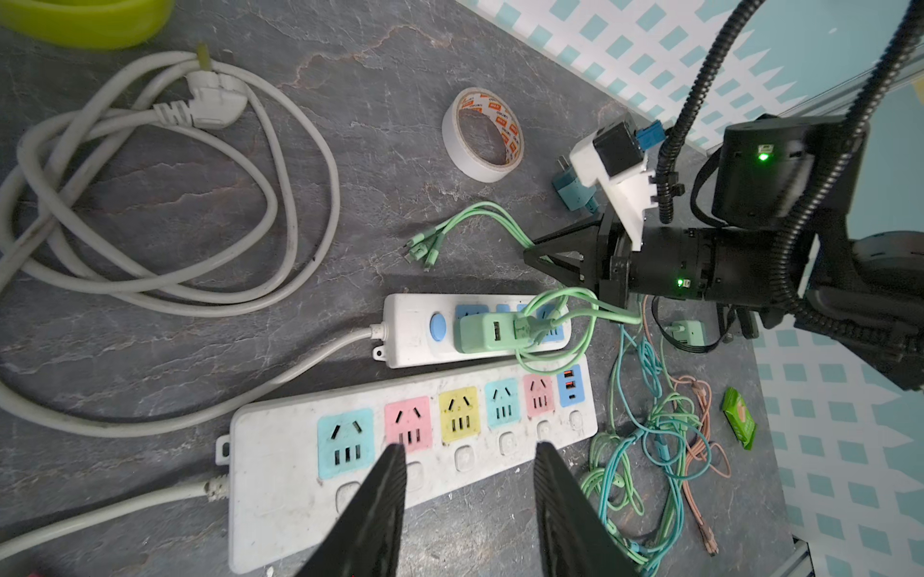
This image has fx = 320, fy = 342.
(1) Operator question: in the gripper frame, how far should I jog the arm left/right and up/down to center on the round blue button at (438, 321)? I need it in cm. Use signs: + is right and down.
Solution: (-2.2, 5.2)
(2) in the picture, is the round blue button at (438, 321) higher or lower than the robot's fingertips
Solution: higher
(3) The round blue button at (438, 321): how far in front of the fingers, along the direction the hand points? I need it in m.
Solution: 0.148
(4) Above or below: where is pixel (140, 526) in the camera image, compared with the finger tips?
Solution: below
